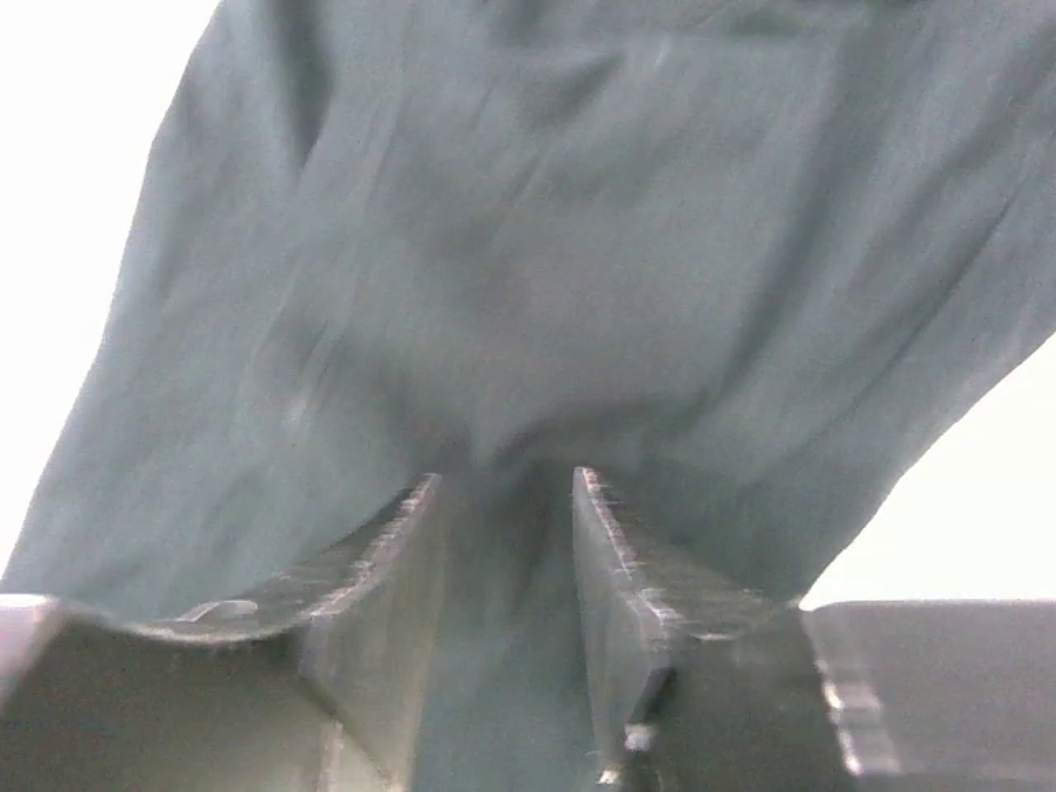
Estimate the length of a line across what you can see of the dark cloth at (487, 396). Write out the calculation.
Physical size ~ 26.0 cm
Endpoints: (80, 396), (979, 396)
Apparent size = 979 - 80 = 899 px
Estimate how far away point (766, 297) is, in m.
0.159
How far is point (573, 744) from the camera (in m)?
0.175
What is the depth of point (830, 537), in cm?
16.2
